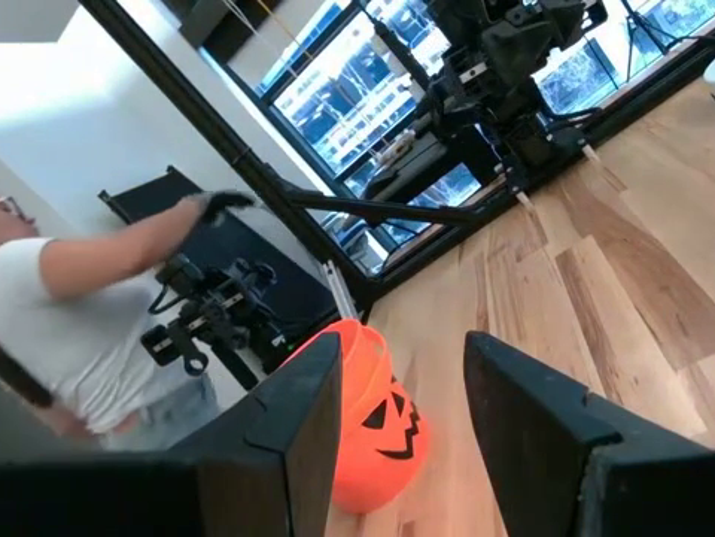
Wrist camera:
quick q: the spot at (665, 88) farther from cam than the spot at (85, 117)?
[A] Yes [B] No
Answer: [B] No
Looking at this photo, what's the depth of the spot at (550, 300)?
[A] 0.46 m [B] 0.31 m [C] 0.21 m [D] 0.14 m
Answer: [A] 0.46 m
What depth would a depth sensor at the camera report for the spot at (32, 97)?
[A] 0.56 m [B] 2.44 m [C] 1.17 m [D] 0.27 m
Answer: [B] 2.44 m
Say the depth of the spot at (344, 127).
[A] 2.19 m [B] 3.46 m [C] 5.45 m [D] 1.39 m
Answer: [B] 3.46 m
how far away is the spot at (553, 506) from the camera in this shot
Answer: 0.07 m
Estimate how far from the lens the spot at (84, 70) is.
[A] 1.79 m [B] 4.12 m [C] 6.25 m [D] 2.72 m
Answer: [D] 2.72 m
